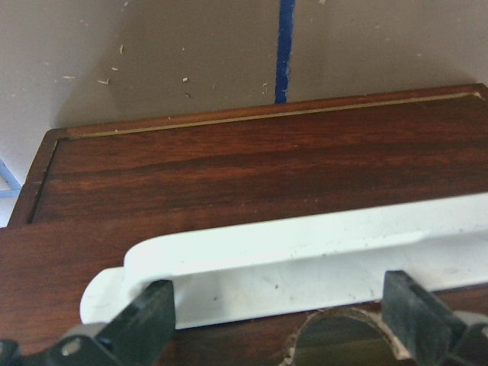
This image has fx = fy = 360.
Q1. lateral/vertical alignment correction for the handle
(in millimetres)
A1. right: 14, up: 4

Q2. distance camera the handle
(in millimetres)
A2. 163

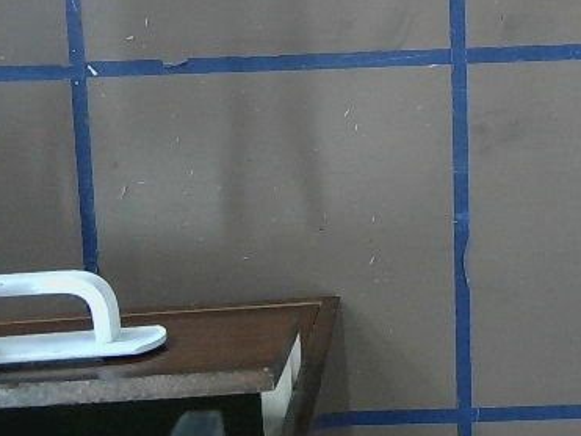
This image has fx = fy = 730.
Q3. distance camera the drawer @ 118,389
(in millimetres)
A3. 306

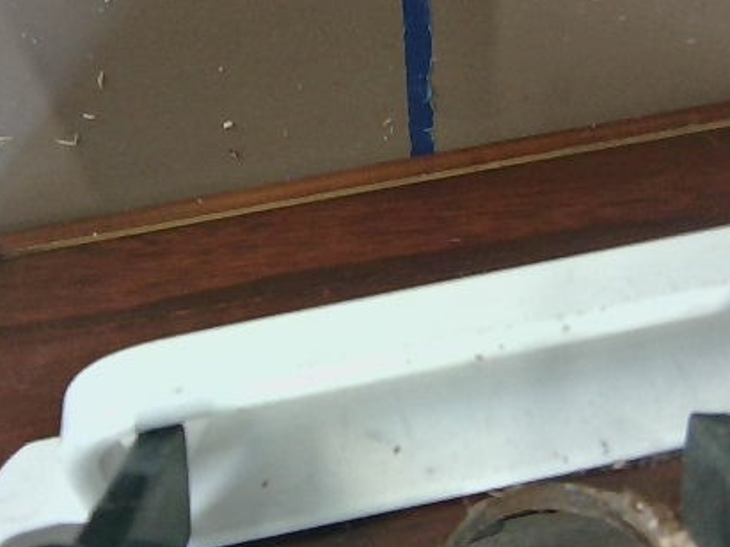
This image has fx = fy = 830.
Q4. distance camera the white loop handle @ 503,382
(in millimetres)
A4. 172

